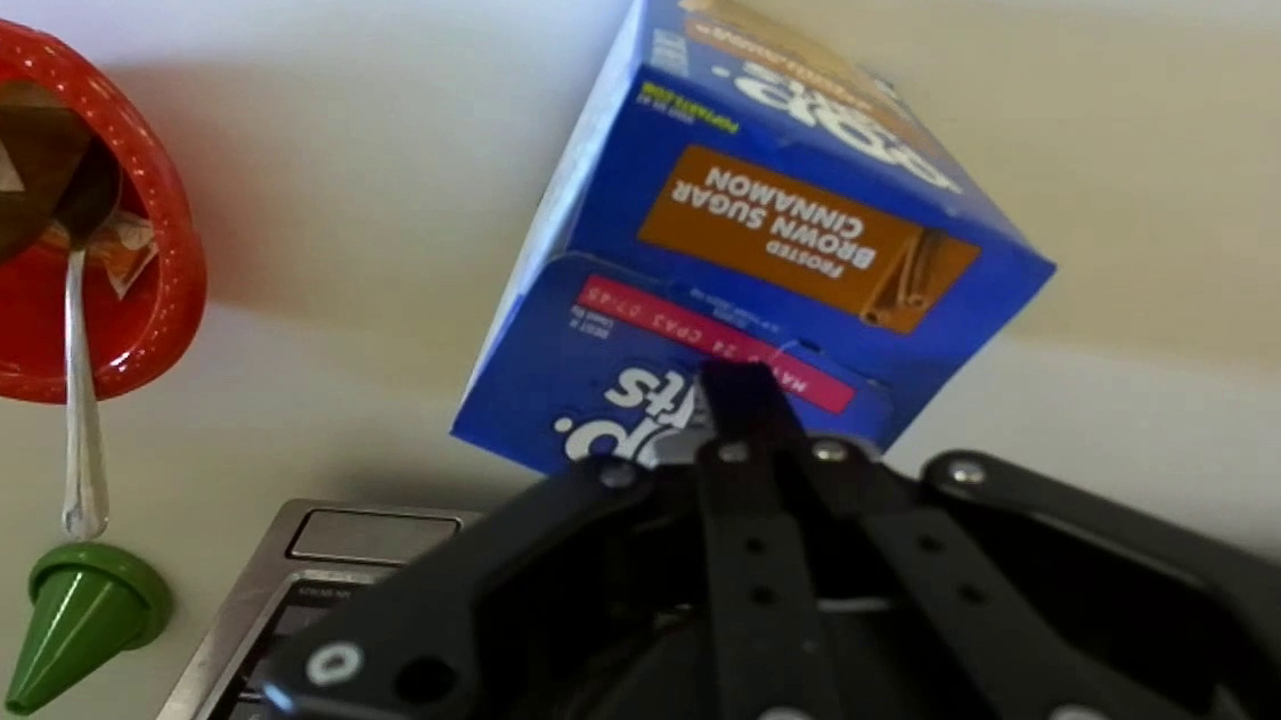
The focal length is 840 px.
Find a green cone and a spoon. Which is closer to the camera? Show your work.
Green cone: pixel (88, 619), depth: about 41.1 cm
Spoon: pixel (82, 434), depth: about 30.8 cm
Comparison: 30.8 < 41.1
Closer to the camera: spoon
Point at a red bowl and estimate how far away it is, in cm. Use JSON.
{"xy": [166, 240], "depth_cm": 27.7}
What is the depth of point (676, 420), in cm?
17.9
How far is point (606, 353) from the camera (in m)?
0.17
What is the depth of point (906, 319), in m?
0.16
